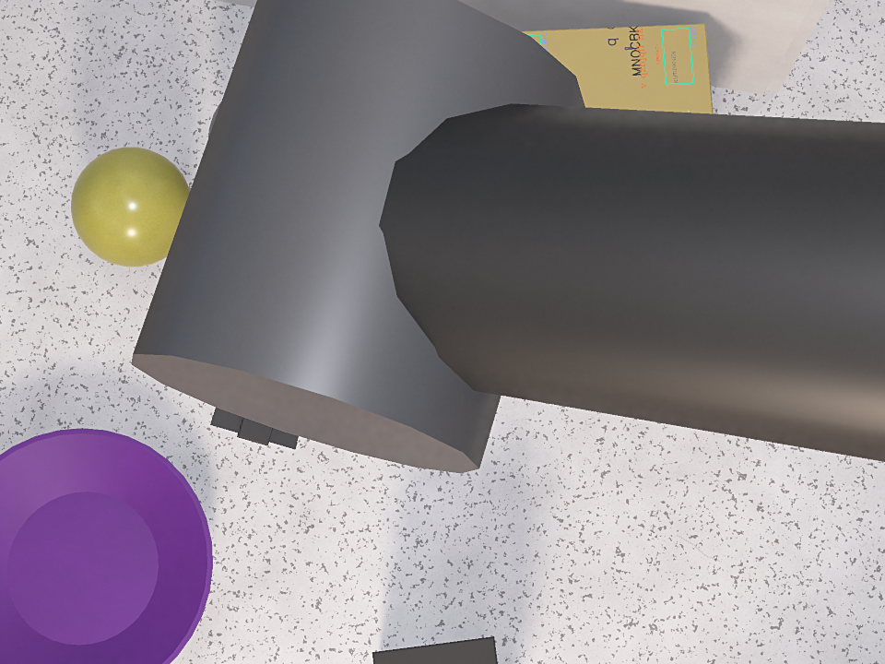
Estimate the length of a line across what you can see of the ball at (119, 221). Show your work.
Physical span ≈ 6.4 cm
Endpoints: (106, 260), (145, 150)
Apparent span = √((145 - 106)² + (260 - 150)²) = 117 px
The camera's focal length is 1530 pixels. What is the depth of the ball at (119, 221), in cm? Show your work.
Depth = focal length × physical span / apparent span = 1530 × 6.4 / 117 = 83.7 cm
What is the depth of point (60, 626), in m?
0.831
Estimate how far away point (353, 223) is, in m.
0.417
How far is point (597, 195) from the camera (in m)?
0.385
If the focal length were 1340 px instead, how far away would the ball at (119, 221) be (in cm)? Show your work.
Depth = focal length × physical span / apparent span = 1340 × 6.4 / 117 = 73.3 cm
